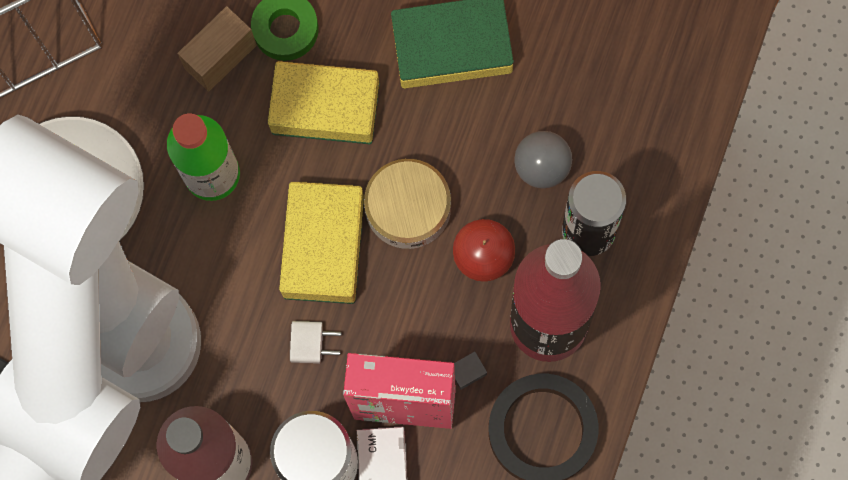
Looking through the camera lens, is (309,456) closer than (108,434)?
No

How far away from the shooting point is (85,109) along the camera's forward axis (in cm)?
188.7

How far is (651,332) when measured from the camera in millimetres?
1822

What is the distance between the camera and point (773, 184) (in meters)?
2.558

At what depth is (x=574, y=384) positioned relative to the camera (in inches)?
70.40

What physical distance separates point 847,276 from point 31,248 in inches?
57.70

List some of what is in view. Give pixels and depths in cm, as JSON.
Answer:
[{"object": "box", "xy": [400, 390], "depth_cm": 164.7}, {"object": "charger", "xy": [309, 342], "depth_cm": 181.2}]

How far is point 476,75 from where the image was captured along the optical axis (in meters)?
1.874

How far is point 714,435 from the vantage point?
97.73 inches

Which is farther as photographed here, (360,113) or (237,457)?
(360,113)

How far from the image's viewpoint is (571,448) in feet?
5.901

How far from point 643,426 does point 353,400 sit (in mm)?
892

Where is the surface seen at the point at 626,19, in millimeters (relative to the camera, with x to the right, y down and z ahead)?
(206, -224, 1895)

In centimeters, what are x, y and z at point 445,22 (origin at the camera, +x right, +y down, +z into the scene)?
(2.1, -21.7, 186.5)

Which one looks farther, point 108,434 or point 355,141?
point 355,141

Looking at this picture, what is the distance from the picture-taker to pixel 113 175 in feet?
4.411

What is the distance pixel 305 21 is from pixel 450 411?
1.471 feet

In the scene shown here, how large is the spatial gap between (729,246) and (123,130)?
982 mm
